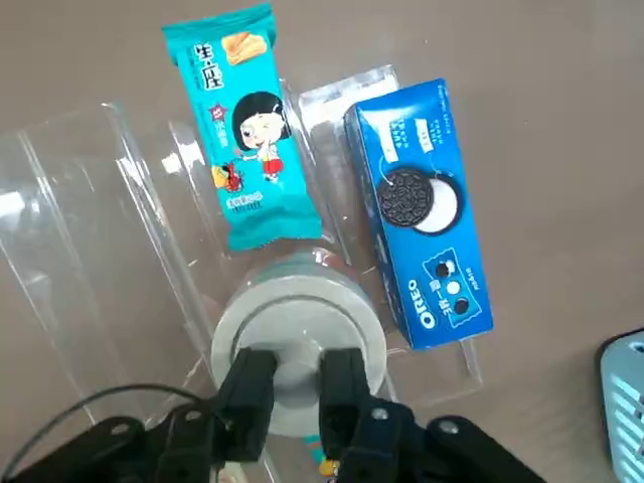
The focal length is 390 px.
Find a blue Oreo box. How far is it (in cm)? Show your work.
Pixel: (400, 133)
Endpoints: (393, 92), (448, 342)
Size in the image = √((448 - 393)² + (342 - 92)²) = 256 px
Real size ≈ 17.2 cm
Distance from the camera = focal length · real size / size in the image = 390 · 17.2 / 256 = 26.2 cm
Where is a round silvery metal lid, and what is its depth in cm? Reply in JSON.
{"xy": [298, 314], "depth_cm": 16.0}
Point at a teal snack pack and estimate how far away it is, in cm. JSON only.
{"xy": [222, 54], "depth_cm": 19.4}
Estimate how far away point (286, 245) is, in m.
0.33
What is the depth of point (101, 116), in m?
0.31
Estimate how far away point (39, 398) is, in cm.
34.4
